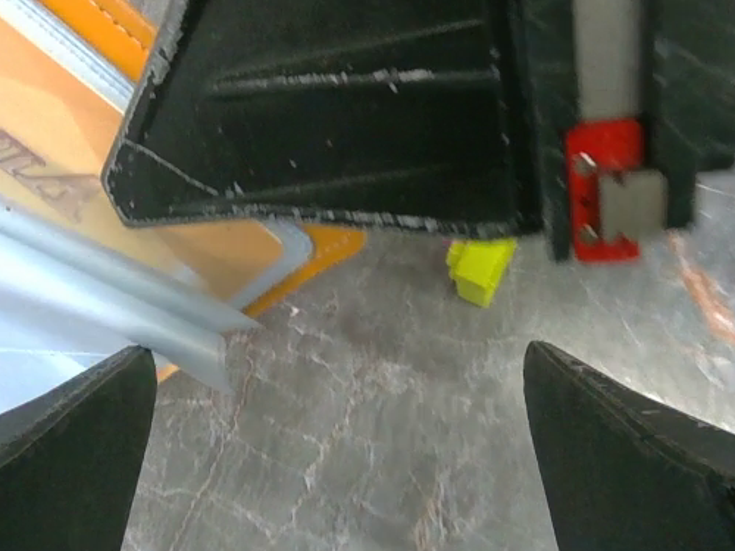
distance from the surface at x=650, y=537 to the surface at x=337, y=33 is roughly 8.3 cm
Seen from the camera, the surface at x=350, y=287 lies at a depth of 21.6 cm.
Looking through the camera, the surface at x=275, y=93 is about 9.8 cm away.
Relative to the camera, the surface at x=607, y=451 sits at a depth of 10.3 cm.
Seen from the camera, the surface at x=87, y=153 lies at a depth of 12.1 cm.
The real-world distance between the surface at x=607, y=451 and the surface at x=275, y=93 is approximately 7.8 cm.
